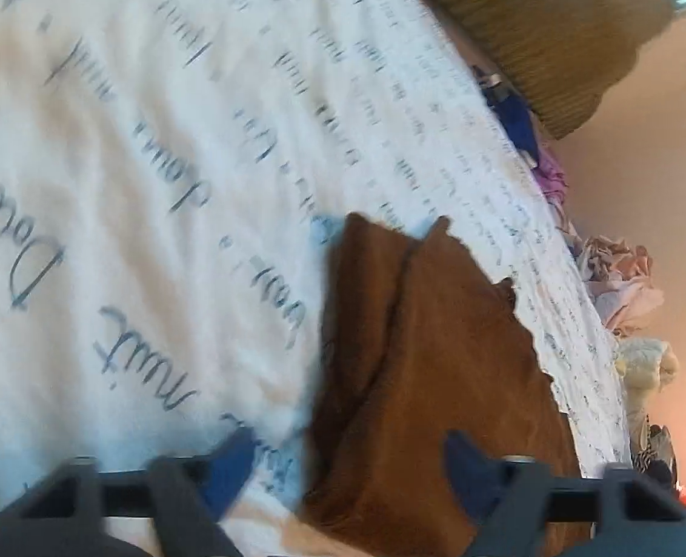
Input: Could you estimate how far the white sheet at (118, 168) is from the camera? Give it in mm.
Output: The camera is 150 mm from the white sheet at (118, 168).
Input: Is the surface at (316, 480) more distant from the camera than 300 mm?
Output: no
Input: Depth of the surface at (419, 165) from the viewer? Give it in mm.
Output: It's 393 mm away.
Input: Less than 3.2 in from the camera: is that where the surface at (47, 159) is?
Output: no
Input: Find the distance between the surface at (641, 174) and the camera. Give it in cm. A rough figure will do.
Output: About 194 cm.
